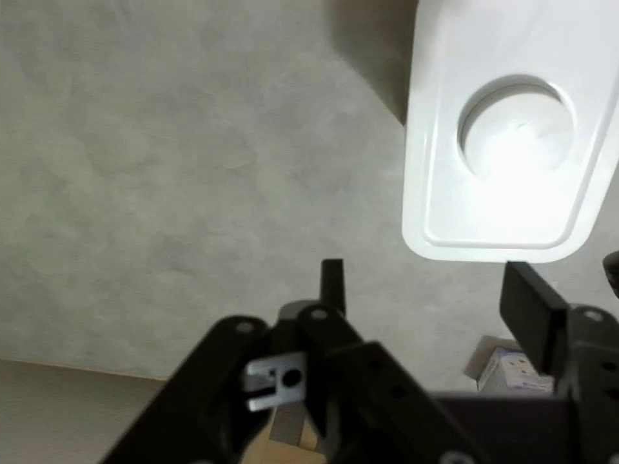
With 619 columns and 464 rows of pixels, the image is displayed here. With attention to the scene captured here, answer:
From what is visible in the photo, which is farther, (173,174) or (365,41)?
(173,174)

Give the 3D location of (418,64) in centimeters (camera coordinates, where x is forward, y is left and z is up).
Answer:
(21.9, -5.1, 7.9)

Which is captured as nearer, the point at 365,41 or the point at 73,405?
the point at 365,41

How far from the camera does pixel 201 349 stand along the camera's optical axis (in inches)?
4.30

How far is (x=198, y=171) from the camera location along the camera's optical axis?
18.22 inches

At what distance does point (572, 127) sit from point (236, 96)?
0.911 ft

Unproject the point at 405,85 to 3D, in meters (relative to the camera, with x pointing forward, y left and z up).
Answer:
(0.383, -0.079, 0.120)

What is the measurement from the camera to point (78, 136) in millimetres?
461

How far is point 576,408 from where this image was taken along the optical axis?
0.08m

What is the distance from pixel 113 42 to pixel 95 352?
0.43 meters

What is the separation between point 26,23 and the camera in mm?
404

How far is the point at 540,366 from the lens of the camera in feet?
0.44

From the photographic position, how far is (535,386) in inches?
18.79

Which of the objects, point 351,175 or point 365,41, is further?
point 351,175

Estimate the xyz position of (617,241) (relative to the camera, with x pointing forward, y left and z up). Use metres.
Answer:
(0.439, -0.298, -0.010)

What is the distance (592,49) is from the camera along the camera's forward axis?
0.662 feet

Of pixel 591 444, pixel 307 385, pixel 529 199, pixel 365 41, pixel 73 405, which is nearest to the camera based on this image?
pixel 591 444

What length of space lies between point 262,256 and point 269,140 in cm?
13.7

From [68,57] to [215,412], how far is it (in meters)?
0.42

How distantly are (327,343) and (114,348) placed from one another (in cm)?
61.0

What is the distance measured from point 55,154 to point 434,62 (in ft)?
1.31

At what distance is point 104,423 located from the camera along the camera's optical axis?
0.67 metres

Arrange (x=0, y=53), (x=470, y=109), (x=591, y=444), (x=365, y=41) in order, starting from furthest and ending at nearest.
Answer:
(x=0, y=53) → (x=365, y=41) → (x=470, y=109) → (x=591, y=444)
